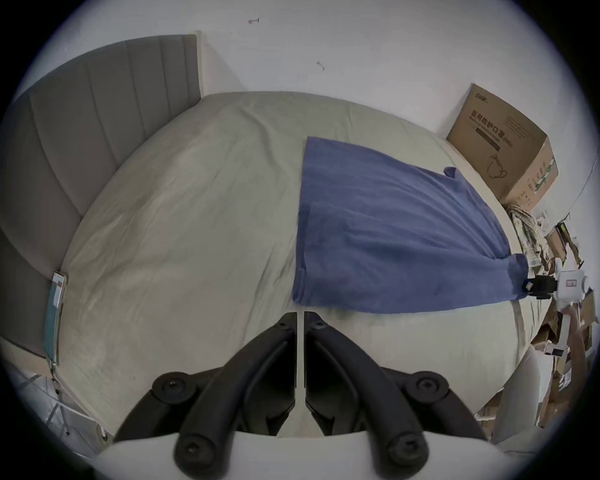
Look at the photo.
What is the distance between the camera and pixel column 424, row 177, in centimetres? 34.5 centimetres or so.
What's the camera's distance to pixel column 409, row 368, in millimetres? 138 millimetres.
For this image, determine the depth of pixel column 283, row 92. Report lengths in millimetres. It's roughly 664 millimetres from the lens.
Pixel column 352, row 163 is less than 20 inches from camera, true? yes
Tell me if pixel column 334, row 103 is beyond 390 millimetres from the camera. yes
